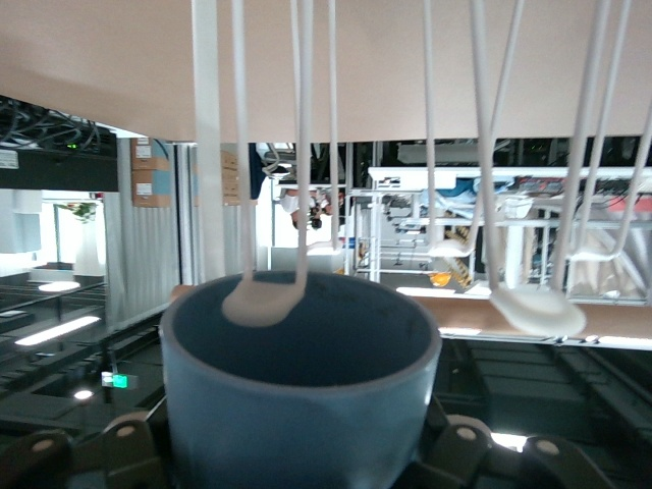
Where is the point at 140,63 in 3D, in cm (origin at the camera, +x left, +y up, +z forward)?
(18.2, 17.8, 37.7)

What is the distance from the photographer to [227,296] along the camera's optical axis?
129mm

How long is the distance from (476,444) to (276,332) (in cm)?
7.4

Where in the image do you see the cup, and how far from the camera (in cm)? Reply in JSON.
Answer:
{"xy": [300, 398], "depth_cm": 7.7}

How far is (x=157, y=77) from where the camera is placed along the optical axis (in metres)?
0.418

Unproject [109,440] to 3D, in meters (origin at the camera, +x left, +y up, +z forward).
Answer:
(0.059, -0.052, 0.106)

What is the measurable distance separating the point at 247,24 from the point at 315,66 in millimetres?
100

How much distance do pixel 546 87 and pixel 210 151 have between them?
0.428 meters

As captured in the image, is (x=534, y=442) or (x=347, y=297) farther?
(x=347, y=297)

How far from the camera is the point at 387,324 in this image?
13.1cm

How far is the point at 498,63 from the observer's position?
36.4 cm

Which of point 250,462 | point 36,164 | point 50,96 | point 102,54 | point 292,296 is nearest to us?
point 250,462

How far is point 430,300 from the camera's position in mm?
152

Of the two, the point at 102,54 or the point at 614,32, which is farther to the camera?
the point at 102,54

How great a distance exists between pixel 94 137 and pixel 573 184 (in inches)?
32.55

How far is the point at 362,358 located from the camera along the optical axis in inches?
5.53

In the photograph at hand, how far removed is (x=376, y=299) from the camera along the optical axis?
13.4 centimetres

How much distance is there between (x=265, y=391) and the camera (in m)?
0.078
